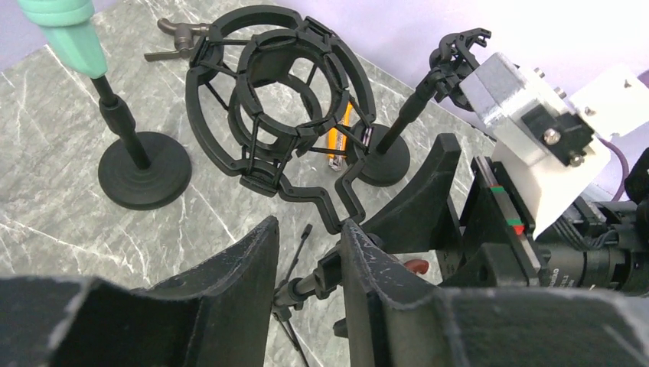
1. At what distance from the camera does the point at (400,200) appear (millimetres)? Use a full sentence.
The distance between the lens and the point at (400,200) is 229mm.
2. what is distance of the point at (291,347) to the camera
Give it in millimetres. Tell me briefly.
The point at (291,347) appears at a camera distance of 392mm.
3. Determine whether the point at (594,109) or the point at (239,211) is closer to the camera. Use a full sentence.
Of the two, the point at (594,109) and the point at (239,211), the one nearest the camera is the point at (594,109).
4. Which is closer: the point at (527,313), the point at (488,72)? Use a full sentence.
Measured from the camera, the closer of the point at (527,313) and the point at (488,72) is the point at (527,313).
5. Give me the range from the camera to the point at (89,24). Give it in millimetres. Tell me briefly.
The point at (89,24) appears at a camera distance of 179mm.
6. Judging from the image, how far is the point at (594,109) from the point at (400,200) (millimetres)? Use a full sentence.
The distance of the point at (594,109) from the point at (400,200) is about 122mm.
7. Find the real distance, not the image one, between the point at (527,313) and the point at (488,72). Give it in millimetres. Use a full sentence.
Between the point at (527,313) and the point at (488,72), the distance is 146mm.
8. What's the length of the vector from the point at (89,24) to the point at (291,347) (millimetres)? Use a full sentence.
The direct distance between the point at (89,24) and the point at (291,347) works out to 365mm.
